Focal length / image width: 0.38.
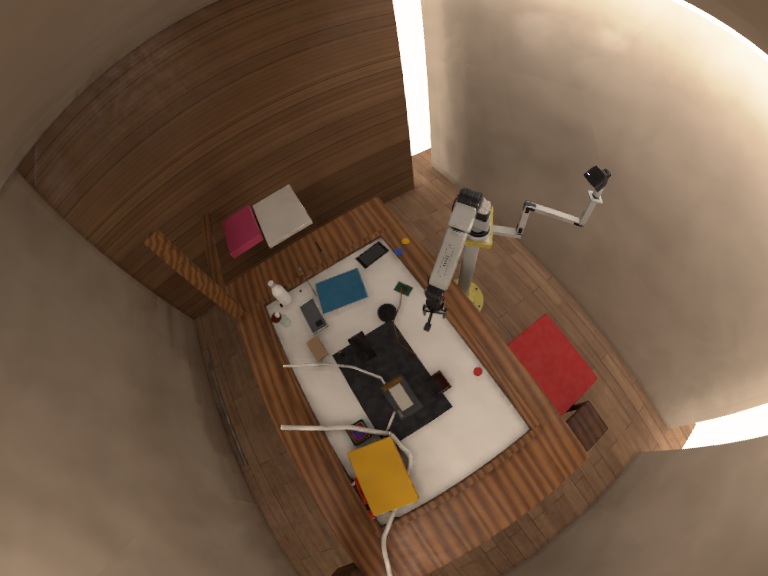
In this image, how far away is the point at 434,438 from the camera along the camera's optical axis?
1.164m

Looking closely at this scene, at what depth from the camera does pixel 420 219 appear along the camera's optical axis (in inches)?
107.64

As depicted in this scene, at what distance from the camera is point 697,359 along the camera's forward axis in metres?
1.052

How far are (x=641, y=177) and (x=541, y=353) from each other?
49.80 inches

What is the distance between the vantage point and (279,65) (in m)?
1.373

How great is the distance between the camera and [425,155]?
3210mm

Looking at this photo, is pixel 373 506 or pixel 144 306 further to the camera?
pixel 144 306

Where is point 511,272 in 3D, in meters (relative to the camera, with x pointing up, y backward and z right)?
(0.132, -2.333, 1.089)

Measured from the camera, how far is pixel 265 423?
2003 mm

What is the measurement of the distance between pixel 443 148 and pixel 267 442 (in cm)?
310.9

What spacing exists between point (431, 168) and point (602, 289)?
2.190 m

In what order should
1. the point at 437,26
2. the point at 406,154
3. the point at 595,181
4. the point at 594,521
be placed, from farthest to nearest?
the point at 406,154 → the point at 437,26 → the point at 594,521 → the point at 595,181

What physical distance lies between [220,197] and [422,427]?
2.006 m

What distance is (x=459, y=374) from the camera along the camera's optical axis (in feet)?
4.223

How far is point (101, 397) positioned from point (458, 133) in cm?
326.3

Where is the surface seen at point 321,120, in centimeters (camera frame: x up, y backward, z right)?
(121.9, -185.3, -45.5)

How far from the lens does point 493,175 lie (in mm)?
2268

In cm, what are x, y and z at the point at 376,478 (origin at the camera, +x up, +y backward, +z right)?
(-80.9, -105.9, -3.2)

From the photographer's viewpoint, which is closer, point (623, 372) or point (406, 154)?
point (623, 372)

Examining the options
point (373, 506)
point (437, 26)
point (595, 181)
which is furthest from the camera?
point (437, 26)

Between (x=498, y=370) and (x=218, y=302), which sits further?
(x=218, y=302)

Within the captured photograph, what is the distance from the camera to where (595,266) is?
1.726 meters

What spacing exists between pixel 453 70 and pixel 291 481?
3.403 metres
